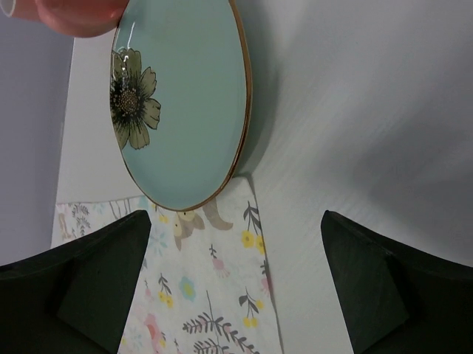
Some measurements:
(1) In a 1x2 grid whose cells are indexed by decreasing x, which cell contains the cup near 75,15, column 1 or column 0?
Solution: Column 1.
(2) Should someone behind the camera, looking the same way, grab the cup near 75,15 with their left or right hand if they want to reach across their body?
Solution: Right.
